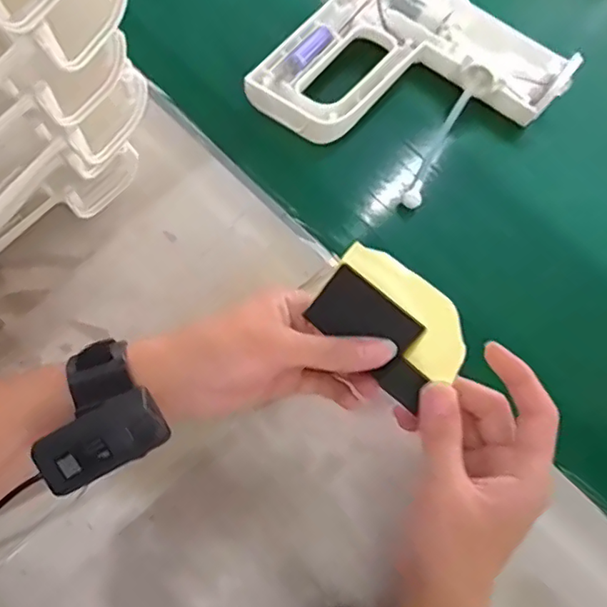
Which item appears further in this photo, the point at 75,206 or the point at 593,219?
the point at 593,219

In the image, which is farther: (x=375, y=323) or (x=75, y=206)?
(x=75, y=206)

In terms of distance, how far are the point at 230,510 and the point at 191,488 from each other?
0.029 metres

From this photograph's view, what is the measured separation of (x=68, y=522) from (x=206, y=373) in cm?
14.2

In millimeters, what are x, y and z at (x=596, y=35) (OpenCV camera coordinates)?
(294, -270, 633)

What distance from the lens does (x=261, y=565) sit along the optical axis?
33.6 centimetres

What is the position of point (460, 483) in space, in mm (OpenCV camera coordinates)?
(84, 99, 308)

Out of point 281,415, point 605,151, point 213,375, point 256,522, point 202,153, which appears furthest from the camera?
point 605,151

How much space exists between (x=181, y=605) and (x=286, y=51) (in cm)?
42.7

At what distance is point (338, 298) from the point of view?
33.6 cm

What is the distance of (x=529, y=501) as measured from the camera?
30.2cm

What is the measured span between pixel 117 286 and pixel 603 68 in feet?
1.855

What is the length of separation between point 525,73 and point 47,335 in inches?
16.85

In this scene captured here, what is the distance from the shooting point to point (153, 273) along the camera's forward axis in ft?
1.306

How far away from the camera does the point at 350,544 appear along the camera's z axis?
33.9 centimetres

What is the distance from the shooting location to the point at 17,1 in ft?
0.883

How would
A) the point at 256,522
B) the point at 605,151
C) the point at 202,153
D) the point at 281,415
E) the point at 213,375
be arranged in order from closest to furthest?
the point at 213,375 < the point at 256,522 < the point at 281,415 < the point at 202,153 < the point at 605,151

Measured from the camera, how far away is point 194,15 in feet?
3.226

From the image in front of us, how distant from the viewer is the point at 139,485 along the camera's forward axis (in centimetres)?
34.8

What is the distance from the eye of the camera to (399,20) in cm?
50.3

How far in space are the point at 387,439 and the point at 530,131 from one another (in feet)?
1.658

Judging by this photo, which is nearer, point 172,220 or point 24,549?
point 24,549

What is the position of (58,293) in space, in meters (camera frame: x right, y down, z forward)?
(-0.179, -0.007, 0.388)
